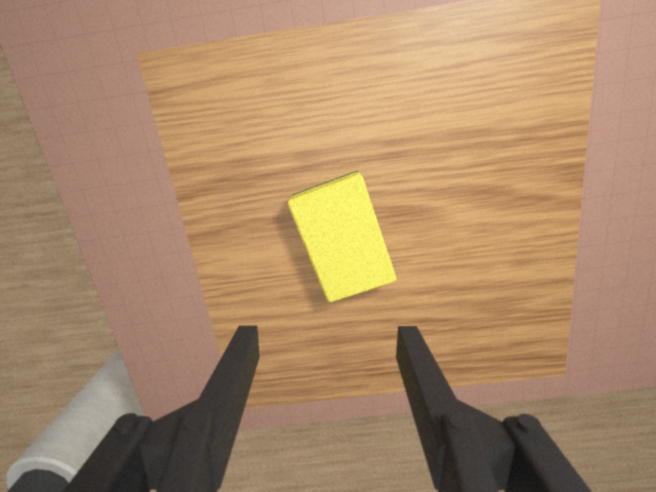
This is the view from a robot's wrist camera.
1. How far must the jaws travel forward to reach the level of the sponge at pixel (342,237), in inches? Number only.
7.0
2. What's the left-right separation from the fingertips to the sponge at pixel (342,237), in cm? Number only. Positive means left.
-1.2
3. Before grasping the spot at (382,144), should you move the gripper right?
yes
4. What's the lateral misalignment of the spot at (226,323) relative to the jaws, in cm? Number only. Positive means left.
10.1
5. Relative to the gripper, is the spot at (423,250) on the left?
no
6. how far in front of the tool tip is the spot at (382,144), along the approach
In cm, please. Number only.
20.4
